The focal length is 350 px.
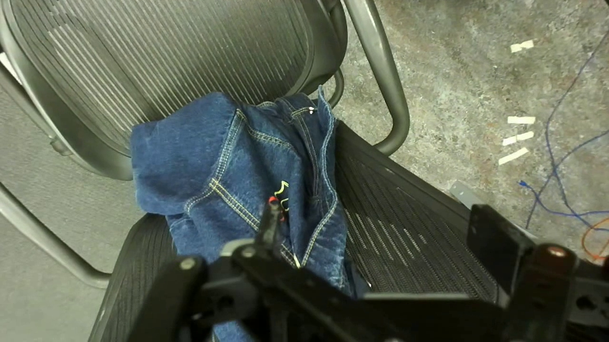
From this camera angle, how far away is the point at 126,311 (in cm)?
46.9

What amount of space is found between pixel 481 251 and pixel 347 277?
0.714ft

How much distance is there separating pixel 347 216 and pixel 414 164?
864mm

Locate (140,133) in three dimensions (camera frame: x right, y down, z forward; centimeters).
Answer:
(-23.0, -5.3, 48.5)

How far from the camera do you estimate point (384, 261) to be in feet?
1.23

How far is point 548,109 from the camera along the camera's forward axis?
1183mm

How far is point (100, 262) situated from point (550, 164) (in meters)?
1.69

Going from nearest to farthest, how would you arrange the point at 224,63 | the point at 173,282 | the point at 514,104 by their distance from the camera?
the point at 173,282
the point at 224,63
the point at 514,104

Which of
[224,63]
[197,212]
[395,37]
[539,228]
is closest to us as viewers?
[197,212]

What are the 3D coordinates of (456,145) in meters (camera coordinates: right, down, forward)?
(0.519, -0.091, 1.202)

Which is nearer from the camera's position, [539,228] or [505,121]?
[505,121]

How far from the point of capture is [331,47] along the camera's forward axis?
62.2 cm

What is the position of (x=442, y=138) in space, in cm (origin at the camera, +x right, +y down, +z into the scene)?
(46.6, -11.2, 118.8)

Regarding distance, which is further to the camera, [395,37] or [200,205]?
[395,37]

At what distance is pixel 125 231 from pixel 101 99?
0.76 m

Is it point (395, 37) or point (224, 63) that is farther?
point (395, 37)

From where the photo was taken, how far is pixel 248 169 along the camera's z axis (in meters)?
0.41

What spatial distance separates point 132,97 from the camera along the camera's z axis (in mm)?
646

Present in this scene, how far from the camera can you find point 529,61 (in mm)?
1110

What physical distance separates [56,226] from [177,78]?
92.9 cm

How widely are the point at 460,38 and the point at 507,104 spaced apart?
0.938 ft

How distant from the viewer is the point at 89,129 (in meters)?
0.65

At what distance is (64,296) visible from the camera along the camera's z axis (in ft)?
4.39
